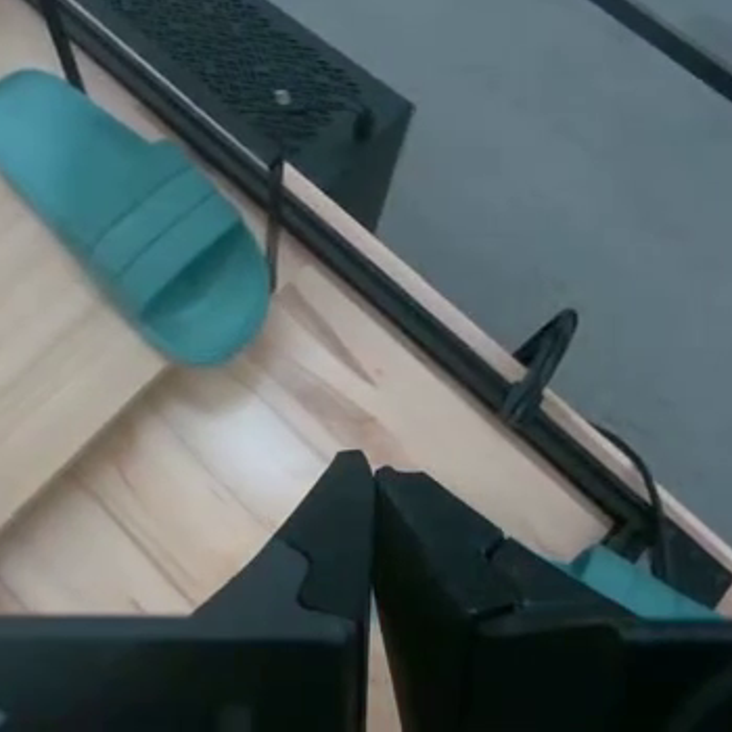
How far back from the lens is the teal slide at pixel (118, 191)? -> 42.3 cm
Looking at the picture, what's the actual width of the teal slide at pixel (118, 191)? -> 9.7 cm
